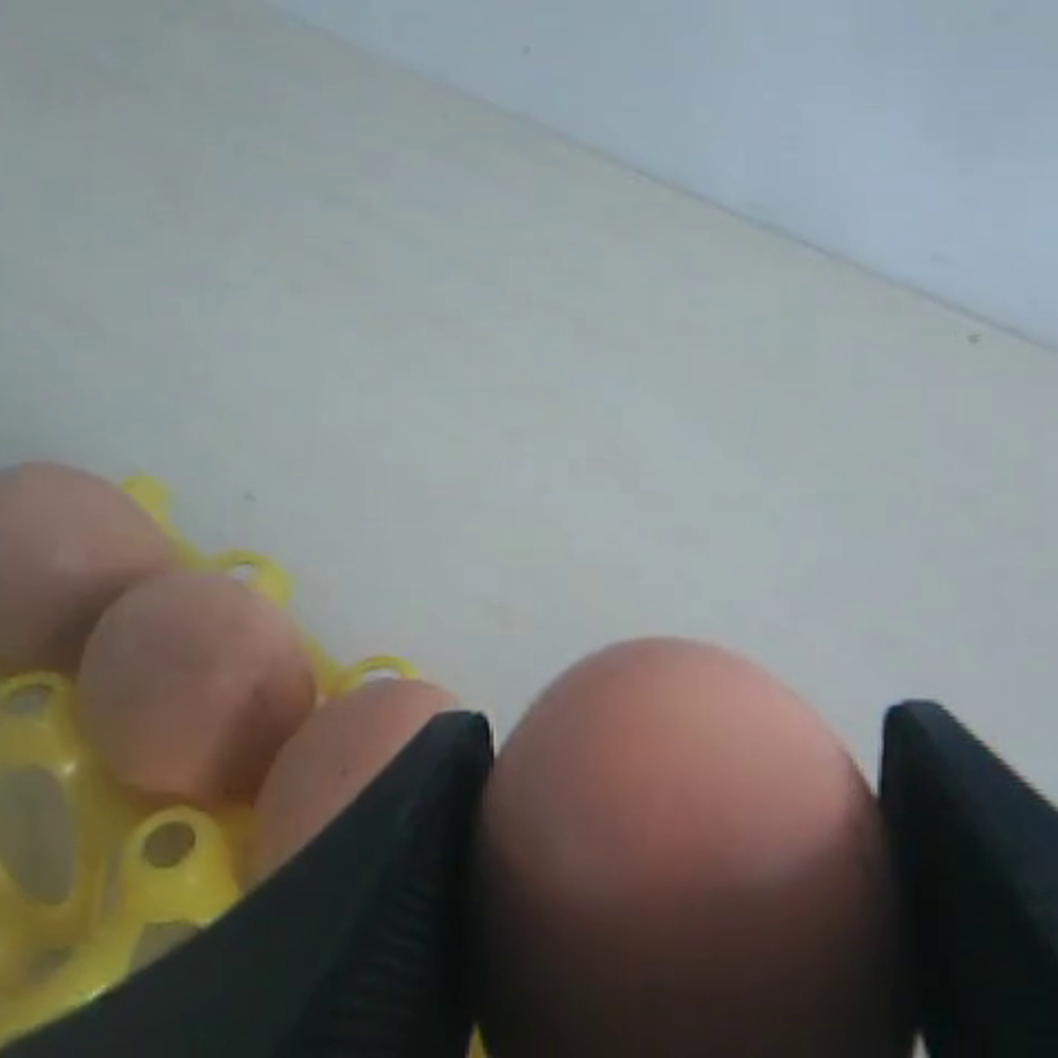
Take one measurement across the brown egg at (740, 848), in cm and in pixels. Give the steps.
Physical size ≈ 3.8 cm
Opposite edges: (477, 848), (884, 848)
Size in the image = 884 − 477 = 407 px
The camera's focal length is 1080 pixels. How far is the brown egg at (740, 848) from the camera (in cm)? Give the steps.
Depth = focal length × physical size / size in the image = 1080 × 3.8 / 407 = 10.1 cm
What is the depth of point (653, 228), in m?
0.437
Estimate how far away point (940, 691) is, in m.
0.288
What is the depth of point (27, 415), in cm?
34.7
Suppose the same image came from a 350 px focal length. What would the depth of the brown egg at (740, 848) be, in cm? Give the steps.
Depth = focal length × physical size / size in the image = 350 × 3.8 / 407 = 3.3 cm
